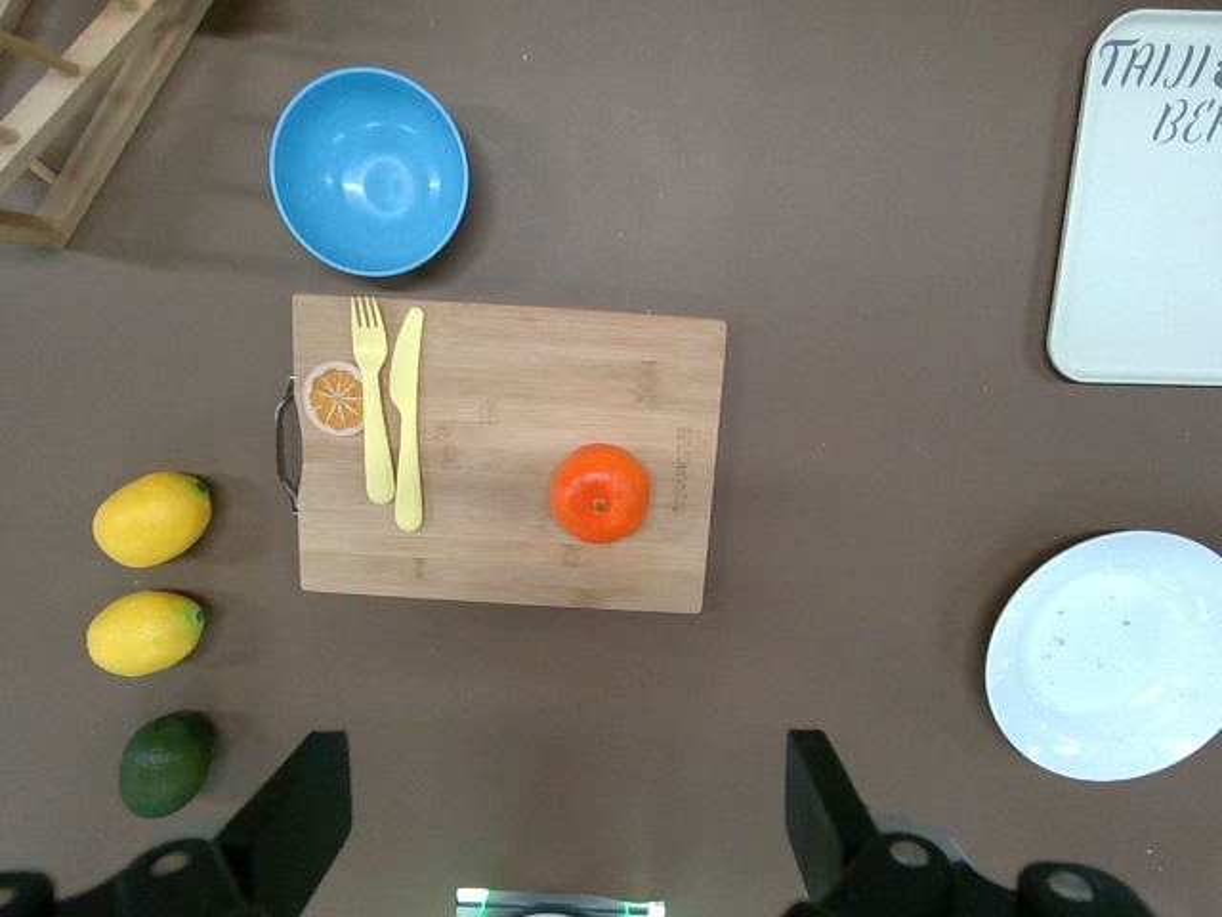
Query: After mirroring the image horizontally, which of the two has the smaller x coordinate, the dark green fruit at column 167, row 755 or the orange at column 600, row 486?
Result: The orange
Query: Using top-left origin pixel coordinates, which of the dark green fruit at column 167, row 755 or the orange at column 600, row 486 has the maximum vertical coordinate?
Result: The dark green fruit
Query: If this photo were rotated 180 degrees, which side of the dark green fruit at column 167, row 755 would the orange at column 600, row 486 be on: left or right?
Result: Left
